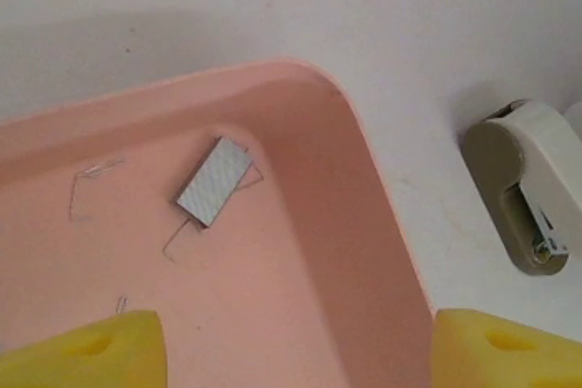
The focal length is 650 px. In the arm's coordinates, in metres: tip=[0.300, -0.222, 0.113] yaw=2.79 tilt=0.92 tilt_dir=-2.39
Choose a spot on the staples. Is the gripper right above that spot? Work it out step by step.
Staples: pixel (216, 181)
Spot straight below the gripper: (116, 338)
Offset right in the image ~ 0.024 m
Offset up in the image ~ 0.044 m
Image right, in the arm's axes = (cos(yaw), sin(yaw)) = (cos(2.79), sin(2.79)) = (-0.939, 0.344)
Image up, in the arm's axes = (-sin(yaw), cos(yaw)) = (-0.344, -0.939)
Move = offset right * image right + offset up * image up = 0.024 * (-0.939, 0.344) + 0.044 * (-0.344, -0.939) = (-0.038, -0.033) m
New position = tip + move = (0.300, -0.222) + (-0.038, -0.033) = (0.262, -0.255) m
Distance to move = sqrt((-0.038)**2 + (-0.033)**2) = 0.050 m
Lined up (within 0.02 m)? 0.050 >= 0.02, so no
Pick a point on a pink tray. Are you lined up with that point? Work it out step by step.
Pink tray: pixel (373, 203)
Spot straight below the gripper: (116, 338)
Offset right in the image ~ 0.057 m
Offset up in the image ~ 0.035 m
Image right, in the arm's axes = (cos(yaw), sin(yaw)) = (cos(2.79), sin(2.79)) = (-0.939, 0.344)
Image up, in the arm's axes = (-sin(yaw), cos(yaw)) = (-0.344, -0.939)
Move = offset right * image right + offset up * image up = 0.057 * (-0.939, 0.344) + 0.035 * (-0.344, -0.939) = (-0.066, -0.013) m
New position = tip + move = (0.300, -0.222) + (-0.066, -0.013) = (0.234, -0.235) m
Distance to move = sqrt((-0.066)**2 + (-0.013)**2) = 0.067 m
Lined up (within 0.02 m)? 0.067 >= 0.02, so no
